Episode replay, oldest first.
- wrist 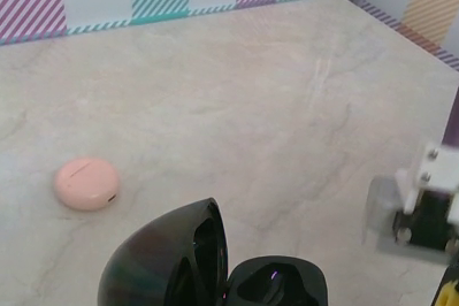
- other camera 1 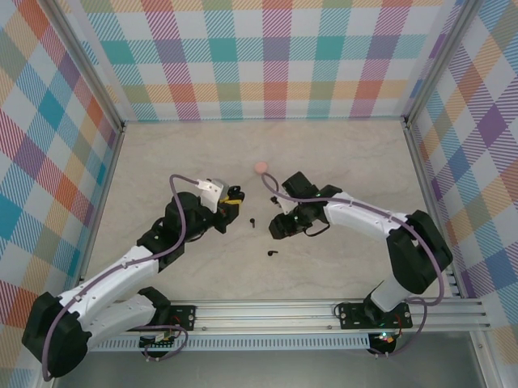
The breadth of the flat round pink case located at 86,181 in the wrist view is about 49 millimeters.
